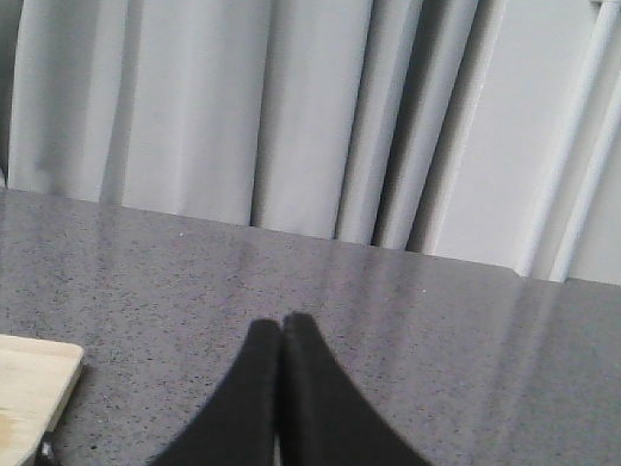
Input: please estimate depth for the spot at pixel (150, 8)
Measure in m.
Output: The camera is 0.673 metres from the spot at pixel (150, 8).
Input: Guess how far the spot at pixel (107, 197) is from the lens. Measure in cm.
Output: Looks like 72.9 centimetres.
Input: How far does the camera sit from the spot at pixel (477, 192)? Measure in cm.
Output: Roughly 75.3 centimetres.
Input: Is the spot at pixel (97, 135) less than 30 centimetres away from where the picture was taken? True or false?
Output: false
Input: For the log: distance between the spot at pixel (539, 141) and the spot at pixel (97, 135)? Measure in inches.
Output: Approximately 21.5 inches.
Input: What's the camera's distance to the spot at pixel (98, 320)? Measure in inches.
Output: I'd say 18.1 inches.
